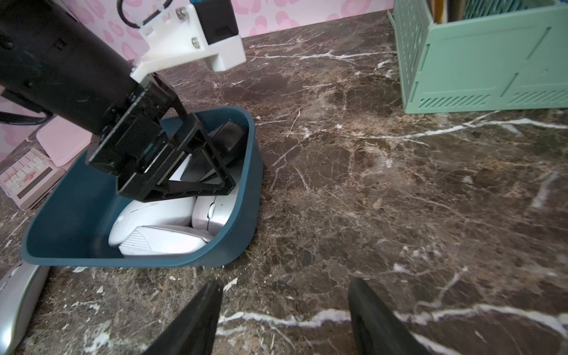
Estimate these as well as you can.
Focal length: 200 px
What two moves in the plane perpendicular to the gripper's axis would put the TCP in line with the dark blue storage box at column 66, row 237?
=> You'd move 0.25m left and 0.07m down.
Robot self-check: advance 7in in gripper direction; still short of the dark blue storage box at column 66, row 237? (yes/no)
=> No.
